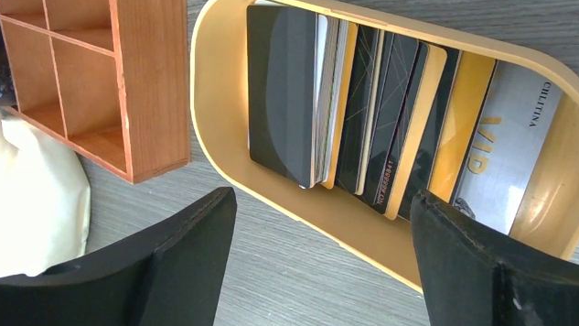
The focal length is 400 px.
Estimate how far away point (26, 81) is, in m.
0.343
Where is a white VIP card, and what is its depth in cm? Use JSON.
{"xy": [522, 97], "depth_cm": 15.0}
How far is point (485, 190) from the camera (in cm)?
16.7
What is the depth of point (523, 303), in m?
0.065
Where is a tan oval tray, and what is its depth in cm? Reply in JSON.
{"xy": [565, 189], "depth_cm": 15.1}
